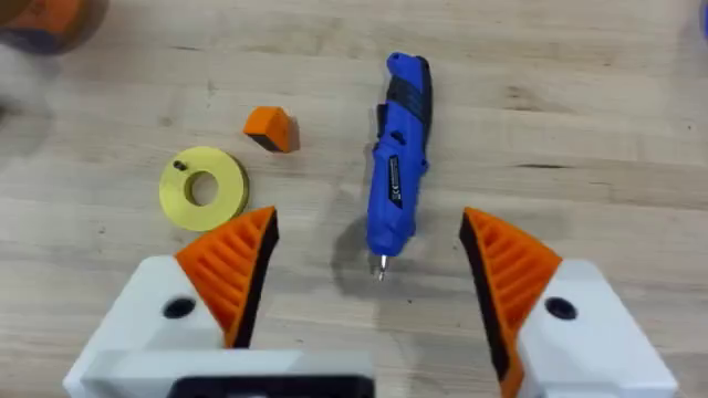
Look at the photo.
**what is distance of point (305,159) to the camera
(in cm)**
approximately 43.6cm

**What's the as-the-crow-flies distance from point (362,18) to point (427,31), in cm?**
approximately 7.4cm

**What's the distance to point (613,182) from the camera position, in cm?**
approximately 42.4cm

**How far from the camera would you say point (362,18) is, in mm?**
approximately 449mm

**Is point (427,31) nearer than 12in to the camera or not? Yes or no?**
no

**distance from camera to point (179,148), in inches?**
approximately 17.4in

